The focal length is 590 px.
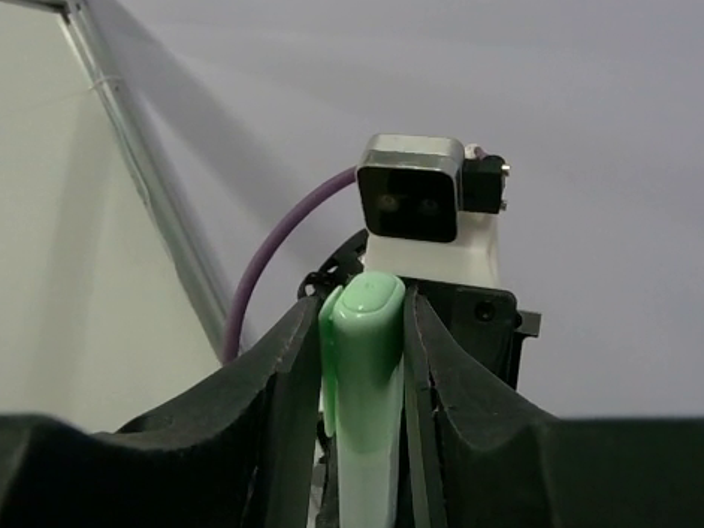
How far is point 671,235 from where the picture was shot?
566 millimetres

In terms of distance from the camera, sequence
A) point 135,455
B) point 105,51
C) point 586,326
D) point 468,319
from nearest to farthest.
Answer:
point 135,455, point 468,319, point 586,326, point 105,51

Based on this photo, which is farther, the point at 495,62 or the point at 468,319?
the point at 495,62

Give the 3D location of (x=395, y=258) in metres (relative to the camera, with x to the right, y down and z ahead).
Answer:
(0.019, -0.003, 0.259)

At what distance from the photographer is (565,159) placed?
58.1 centimetres

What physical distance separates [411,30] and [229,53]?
0.712 feet

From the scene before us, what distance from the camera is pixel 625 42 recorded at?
536mm

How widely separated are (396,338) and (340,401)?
0.070 ft

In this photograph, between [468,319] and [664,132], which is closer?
[468,319]

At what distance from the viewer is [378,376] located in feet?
0.451

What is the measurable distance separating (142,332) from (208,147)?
0.887ft

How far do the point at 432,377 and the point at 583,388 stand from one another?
606 millimetres

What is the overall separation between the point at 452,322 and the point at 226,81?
1.797 feet

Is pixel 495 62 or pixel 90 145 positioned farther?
pixel 90 145

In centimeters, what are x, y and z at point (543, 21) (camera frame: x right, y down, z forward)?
(18.7, -23.6, 55.4)

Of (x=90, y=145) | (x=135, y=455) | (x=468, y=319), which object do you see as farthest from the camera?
(x=90, y=145)

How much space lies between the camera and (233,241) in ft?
2.416

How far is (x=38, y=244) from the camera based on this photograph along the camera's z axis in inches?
32.98

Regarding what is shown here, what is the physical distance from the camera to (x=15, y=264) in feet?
2.824

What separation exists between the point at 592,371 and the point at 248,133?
469 mm

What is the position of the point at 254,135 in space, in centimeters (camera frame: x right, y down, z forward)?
(-11.3, -15.0, 69.0)

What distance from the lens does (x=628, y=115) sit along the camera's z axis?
552 millimetres

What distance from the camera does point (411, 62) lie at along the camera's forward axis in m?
0.607
